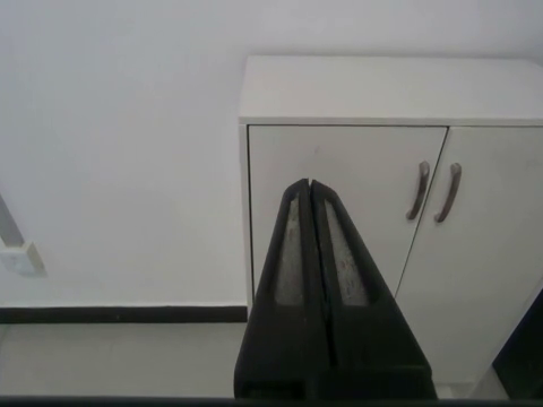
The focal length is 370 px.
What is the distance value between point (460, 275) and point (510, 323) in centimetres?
17.4

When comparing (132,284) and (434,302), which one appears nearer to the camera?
(434,302)

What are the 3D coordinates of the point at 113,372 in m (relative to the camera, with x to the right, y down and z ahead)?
(-0.366, 0.394, 0.868)

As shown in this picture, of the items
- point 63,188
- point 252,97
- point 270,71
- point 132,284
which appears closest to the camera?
point 252,97

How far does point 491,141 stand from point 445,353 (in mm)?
436

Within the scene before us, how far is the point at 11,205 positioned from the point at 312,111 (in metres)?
0.66

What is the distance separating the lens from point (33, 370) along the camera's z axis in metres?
0.88

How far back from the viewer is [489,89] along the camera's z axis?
46.2 centimetres

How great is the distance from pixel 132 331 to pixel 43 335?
0.22 metres

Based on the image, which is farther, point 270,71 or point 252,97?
point 270,71

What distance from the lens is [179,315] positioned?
0.94 m

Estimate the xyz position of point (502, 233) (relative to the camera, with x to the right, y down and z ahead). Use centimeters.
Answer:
(31.0, 4.0, 49.0)

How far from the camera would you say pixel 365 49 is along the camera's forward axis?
586 mm

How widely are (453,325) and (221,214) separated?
1.543 feet

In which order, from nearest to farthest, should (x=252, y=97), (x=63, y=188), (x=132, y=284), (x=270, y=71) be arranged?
(x=252, y=97)
(x=270, y=71)
(x=63, y=188)
(x=132, y=284)

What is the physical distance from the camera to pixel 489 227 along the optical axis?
0.48 meters

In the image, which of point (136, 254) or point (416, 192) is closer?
point (416, 192)

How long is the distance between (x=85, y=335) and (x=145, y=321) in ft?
0.49

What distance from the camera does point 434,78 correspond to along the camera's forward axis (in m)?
0.49

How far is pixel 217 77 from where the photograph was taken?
60.5cm

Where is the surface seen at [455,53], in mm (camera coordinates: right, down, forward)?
(296, -241, 593)

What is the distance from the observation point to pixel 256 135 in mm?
384

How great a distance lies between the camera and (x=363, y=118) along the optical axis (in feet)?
1.26
